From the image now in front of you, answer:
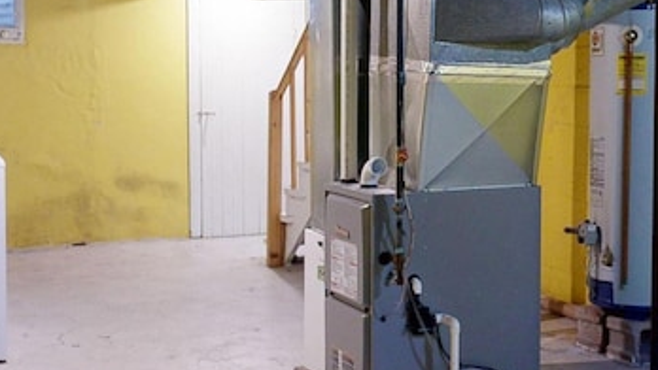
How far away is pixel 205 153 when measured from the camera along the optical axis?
7503 millimetres

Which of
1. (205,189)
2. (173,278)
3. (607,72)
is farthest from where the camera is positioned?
(205,189)

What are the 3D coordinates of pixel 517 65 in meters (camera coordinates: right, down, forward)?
(0.65, -0.41, 3.54)

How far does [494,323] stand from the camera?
146 inches

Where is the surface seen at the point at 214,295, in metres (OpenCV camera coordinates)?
(-0.61, 0.59, 5.68)

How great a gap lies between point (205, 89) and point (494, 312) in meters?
4.18

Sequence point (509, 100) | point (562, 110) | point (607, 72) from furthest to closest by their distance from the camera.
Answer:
point (562, 110) > point (607, 72) > point (509, 100)

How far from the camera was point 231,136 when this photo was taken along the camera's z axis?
7.55 metres

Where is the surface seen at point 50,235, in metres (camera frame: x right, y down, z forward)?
(-1.88, 0.34, 7.19)

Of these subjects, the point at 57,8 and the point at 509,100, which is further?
the point at 57,8

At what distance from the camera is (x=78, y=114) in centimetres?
721

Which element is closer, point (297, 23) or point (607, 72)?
point (607, 72)

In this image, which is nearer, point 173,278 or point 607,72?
point 607,72

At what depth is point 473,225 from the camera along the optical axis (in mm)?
3607

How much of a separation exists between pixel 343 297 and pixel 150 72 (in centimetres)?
400

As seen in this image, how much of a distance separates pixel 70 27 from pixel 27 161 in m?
0.95

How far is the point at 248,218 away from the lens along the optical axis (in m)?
7.66

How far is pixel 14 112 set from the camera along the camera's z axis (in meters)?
7.05

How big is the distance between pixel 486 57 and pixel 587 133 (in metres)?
1.71

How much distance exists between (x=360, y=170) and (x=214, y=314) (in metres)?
1.65

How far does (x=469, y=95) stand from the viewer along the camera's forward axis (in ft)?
11.5

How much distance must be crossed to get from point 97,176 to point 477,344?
13.9 feet

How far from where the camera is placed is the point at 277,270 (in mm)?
6351
